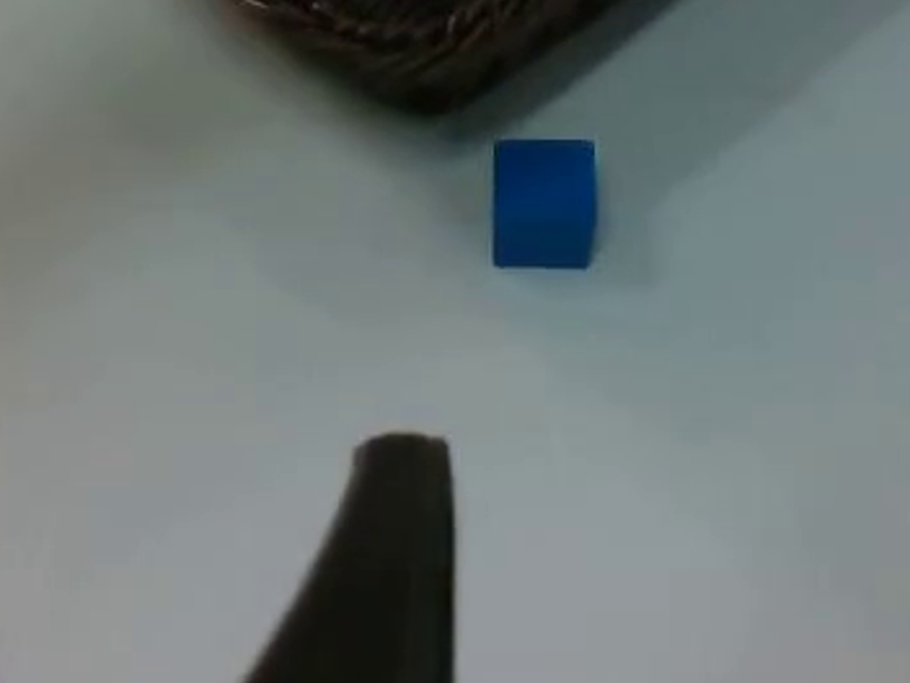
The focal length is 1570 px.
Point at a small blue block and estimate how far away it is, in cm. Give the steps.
Location: (544, 177)
Endpoints: (545, 140), (545, 267)
Apparent size = 267 - 140 = 127 px
Real size ≈ 3.7 cm
Depth = focal length * real size / apparent size = 1570 * 3.7 / 127 = 45.7 cm
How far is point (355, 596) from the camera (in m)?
0.09
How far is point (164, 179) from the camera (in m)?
0.49
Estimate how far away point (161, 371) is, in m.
0.45
